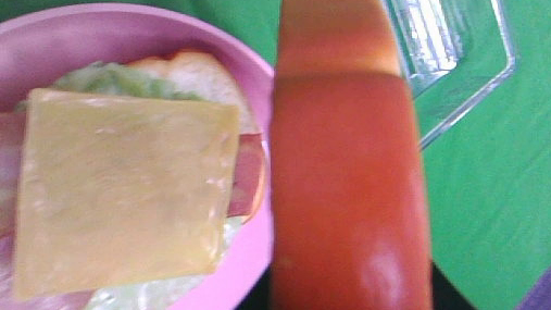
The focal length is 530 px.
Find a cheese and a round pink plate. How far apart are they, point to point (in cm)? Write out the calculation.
Cheese: at (126, 176), depth ≈ 23.4 cm
Round pink plate: at (45, 44), depth ≈ 22.2 cm
Offset in the image plane ≈ 6.2 cm
Depth offset = 23.4 − 22.2 = 1.2 cm
Distance = √(offset in the image plane² + depth offset²) = √(6.2² + 1.2²) = 6.3 cm
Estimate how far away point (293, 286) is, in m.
0.063
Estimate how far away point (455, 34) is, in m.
0.409
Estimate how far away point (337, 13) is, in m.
0.082
